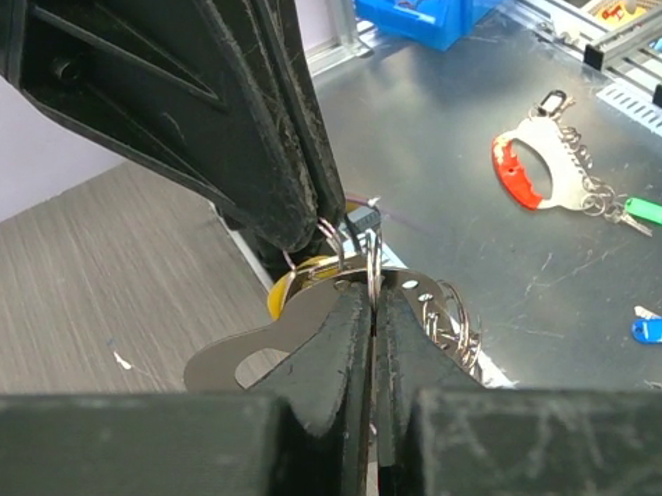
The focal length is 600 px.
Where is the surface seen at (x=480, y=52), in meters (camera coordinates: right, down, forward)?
(0.206, -0.270, 0.806)

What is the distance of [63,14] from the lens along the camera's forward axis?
138mm

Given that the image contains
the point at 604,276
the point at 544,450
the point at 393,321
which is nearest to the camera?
the point at 544,450

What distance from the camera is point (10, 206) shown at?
0.780 metres

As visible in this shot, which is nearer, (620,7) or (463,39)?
(463,39)

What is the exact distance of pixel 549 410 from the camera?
34 millimetres

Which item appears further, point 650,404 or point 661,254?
point 661,254

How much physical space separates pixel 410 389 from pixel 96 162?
31.12 inches

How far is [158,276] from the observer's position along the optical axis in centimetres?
66.2

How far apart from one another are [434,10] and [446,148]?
0.294 m

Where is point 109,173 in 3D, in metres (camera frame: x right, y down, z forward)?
(-0.280, -0.096, 0.788)

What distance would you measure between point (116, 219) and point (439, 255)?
0.385 metres

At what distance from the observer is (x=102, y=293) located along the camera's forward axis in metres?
0.664

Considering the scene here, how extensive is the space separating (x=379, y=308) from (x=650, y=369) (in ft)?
1.501

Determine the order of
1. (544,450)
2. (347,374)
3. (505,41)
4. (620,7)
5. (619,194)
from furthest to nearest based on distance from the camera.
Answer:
(620,7) → (505,41) → (619,194) → (347,374) → (544,450)

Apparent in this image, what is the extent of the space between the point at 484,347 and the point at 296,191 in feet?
1.438

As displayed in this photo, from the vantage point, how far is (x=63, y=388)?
598 millimetres

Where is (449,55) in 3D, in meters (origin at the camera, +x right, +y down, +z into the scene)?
(0.165, -0.267, 0.812)

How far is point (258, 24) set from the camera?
0.132 metres

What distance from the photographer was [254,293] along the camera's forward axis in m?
0.625

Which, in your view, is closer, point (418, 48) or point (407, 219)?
point (407, 219)

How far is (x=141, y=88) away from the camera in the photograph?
14.7 cm

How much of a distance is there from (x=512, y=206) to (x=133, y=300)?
411 millimetres
